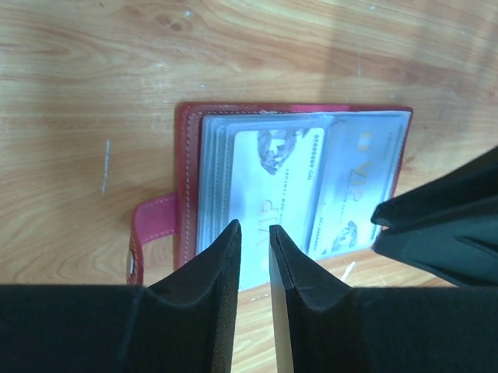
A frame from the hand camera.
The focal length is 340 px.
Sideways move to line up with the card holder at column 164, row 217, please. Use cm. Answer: 4.2 cm to the left
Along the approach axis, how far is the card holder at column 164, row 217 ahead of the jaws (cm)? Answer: 0.8 cm
